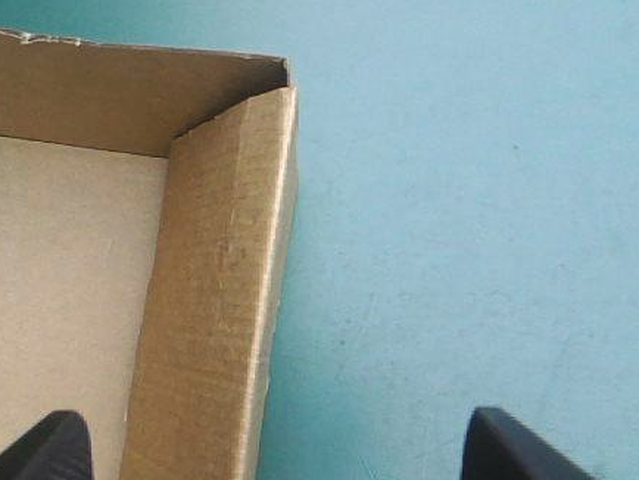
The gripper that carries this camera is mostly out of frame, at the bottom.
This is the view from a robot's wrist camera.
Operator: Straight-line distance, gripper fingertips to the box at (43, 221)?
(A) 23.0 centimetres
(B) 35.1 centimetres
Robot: A
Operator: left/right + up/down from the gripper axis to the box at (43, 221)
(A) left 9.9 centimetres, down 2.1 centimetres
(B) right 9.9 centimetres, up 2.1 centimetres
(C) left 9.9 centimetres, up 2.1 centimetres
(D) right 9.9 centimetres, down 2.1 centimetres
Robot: A
